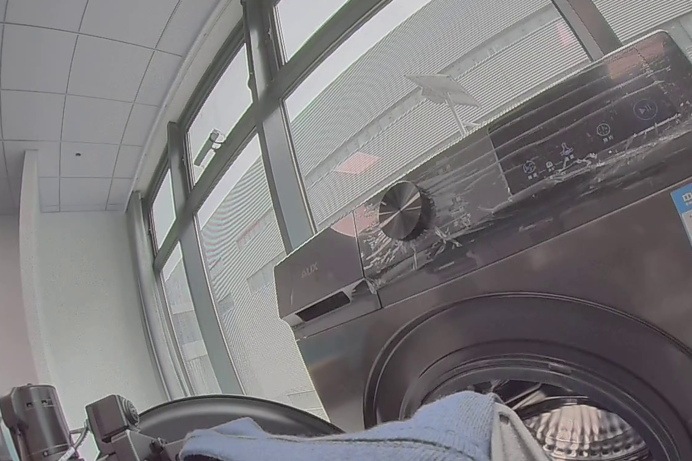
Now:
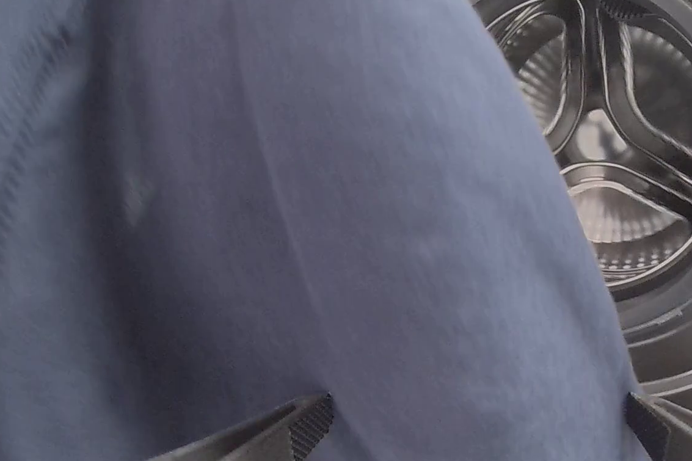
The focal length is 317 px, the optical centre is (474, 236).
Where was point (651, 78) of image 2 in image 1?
hidden
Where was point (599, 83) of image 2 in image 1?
hidden
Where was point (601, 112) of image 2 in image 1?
hidden
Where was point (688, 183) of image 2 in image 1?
hidden
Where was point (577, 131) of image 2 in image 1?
hidden
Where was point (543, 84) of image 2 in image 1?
hidden
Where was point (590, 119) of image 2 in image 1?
hidden
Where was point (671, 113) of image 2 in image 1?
hidden
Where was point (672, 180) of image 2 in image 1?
hidden
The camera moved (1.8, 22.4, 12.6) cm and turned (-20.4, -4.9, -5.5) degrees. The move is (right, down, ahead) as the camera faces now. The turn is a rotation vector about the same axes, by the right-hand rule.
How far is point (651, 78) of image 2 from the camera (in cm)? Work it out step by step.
Match in image 1: hidden, so can't triangulate
Depth by eye ≈ 40.5 cm
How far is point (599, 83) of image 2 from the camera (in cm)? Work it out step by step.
Match in image 1: hidden, so can't triangulate
Depth by eye ≈ 43.9 cm
